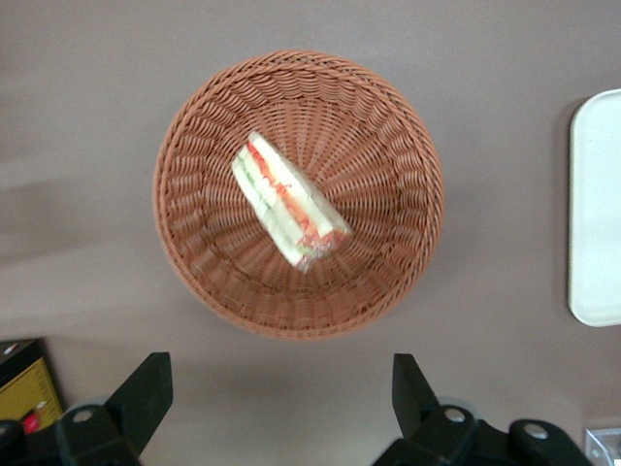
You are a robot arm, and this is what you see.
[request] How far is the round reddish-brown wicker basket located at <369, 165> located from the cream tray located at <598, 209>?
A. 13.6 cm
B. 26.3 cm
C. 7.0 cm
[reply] B.
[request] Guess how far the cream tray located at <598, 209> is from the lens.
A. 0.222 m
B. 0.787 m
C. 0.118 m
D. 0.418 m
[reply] D.
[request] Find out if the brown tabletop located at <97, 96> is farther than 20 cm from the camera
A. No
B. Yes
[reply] B.
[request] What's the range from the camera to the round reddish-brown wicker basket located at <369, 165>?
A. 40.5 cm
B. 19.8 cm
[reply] A.
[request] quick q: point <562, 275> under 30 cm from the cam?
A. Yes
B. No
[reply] B.
